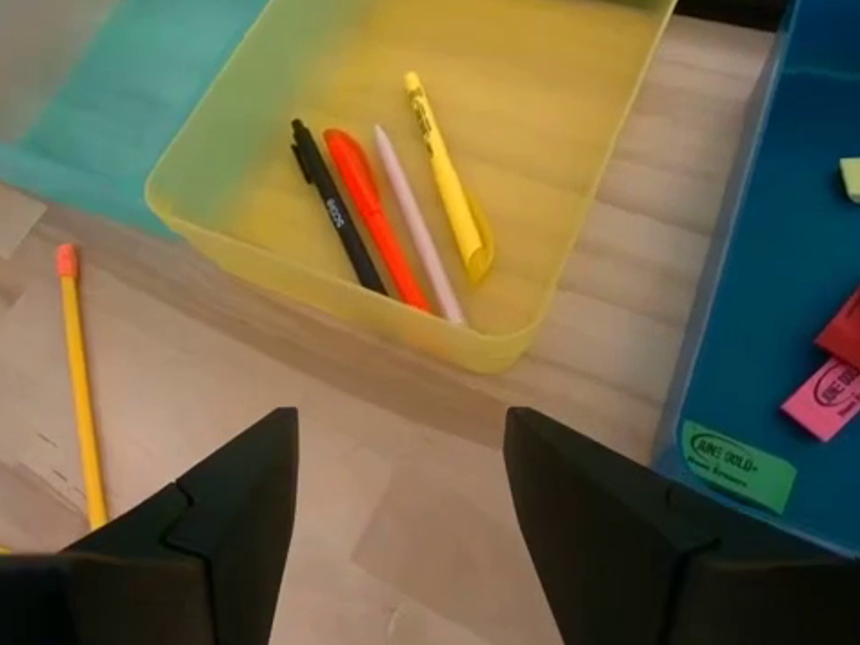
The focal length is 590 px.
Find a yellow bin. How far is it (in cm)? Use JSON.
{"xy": [528, 62], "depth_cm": 34.1}
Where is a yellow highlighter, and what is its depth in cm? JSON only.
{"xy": [466, 217], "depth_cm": 29.8}
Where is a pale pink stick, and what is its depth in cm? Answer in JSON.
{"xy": [426, 249], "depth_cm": 29.8}
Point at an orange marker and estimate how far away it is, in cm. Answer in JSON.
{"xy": [346, 151], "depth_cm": 32.7}
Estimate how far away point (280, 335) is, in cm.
30.5
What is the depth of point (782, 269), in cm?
26.6
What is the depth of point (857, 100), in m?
0.291
